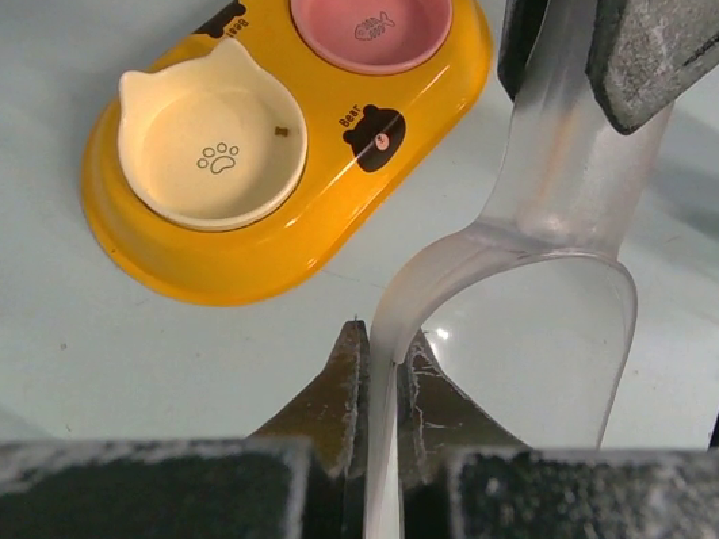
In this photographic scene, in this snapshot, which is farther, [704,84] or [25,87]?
[704,84]

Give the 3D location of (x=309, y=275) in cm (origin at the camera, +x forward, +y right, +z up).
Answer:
(44.0, -3.7, -0.4)

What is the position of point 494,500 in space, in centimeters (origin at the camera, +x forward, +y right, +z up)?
(3.2, 0.8, -1.3)

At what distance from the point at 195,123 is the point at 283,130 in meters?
0.06

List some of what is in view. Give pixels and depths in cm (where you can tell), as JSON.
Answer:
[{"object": "yellow feeder", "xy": [267, 244], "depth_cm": 40.9}, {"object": "clear plastic scoop", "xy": [536, 332]}]

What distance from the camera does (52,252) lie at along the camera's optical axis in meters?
0.44

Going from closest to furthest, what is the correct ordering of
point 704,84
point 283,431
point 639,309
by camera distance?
point 283,431
point 639,309
point 704,84

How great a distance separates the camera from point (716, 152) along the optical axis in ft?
1.61

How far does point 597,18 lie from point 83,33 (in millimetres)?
507

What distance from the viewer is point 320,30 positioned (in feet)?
1.54

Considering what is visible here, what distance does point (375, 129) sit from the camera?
0.43 meters

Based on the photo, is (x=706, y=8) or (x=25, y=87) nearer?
(x=706, y=8)

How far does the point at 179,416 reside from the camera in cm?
41.1

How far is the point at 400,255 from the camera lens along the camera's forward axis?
1.478 feet

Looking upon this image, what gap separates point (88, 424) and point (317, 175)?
23.2 centimetres

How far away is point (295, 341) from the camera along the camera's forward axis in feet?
1.41

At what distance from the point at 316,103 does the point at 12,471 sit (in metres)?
0.42

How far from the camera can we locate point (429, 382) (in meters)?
0.10
